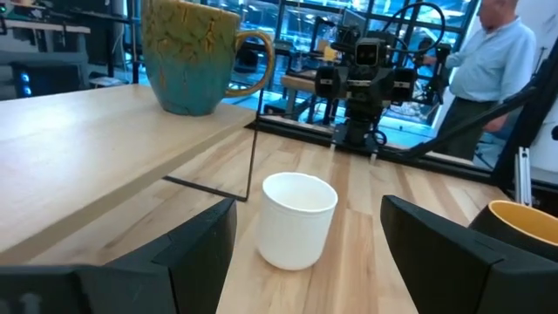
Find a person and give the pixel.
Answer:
(488, 78)

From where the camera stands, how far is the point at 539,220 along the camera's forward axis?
0.33m

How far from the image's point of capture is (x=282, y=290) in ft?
1.00

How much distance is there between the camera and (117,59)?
3428 mm

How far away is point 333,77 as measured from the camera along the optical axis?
22.99 inches

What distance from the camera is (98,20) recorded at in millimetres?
3182

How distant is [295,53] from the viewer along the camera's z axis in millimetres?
3153

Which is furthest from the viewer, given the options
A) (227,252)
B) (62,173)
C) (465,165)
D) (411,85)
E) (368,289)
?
(465,165)

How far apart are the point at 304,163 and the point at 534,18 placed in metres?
3.95

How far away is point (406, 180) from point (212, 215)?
635mm

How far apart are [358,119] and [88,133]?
24.53 inches

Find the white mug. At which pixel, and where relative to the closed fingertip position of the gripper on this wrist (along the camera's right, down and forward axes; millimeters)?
[296,217], offset (5, 40, 180)

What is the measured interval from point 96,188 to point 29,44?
3611mm

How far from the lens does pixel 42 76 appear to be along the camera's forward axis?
2.71 m

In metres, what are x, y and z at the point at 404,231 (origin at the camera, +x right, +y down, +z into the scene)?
(0.039, 0.023, 0.089)

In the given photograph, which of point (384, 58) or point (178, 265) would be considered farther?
point (384, 58)

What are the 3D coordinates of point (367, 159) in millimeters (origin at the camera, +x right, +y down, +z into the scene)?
(223, -2, 733)

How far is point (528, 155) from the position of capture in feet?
2.14

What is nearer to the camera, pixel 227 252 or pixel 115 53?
pixel 227 252
